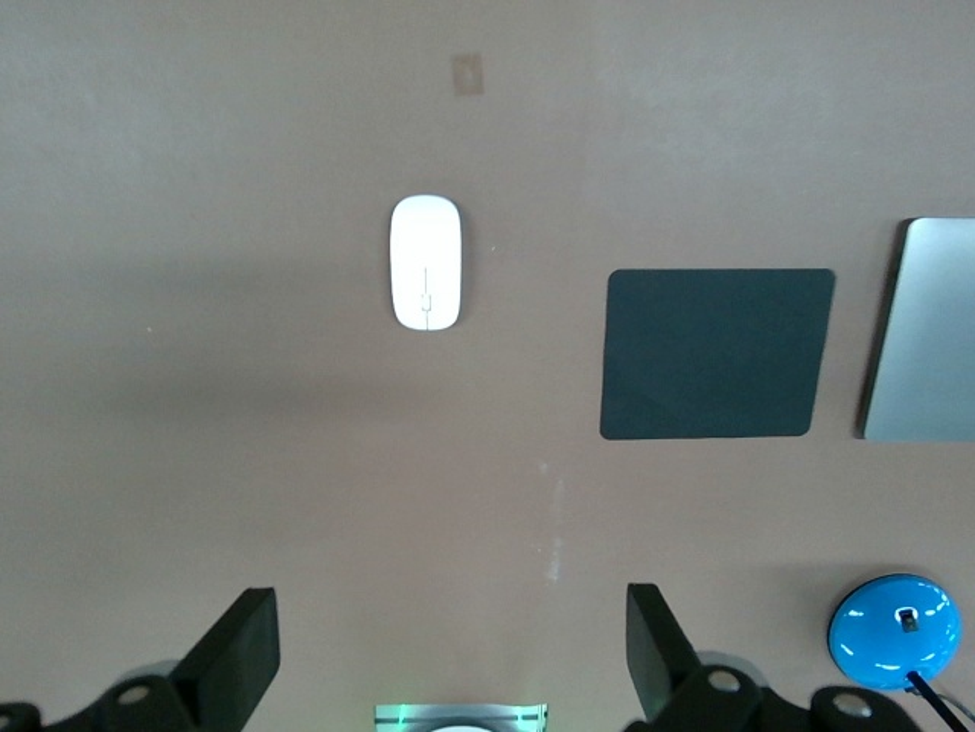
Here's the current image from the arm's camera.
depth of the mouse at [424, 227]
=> 0.483 m
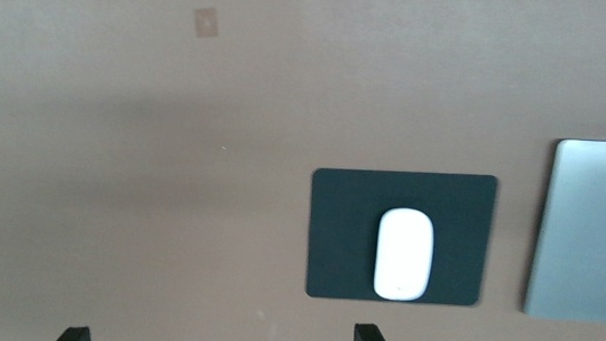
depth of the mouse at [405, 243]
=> 0.497 m
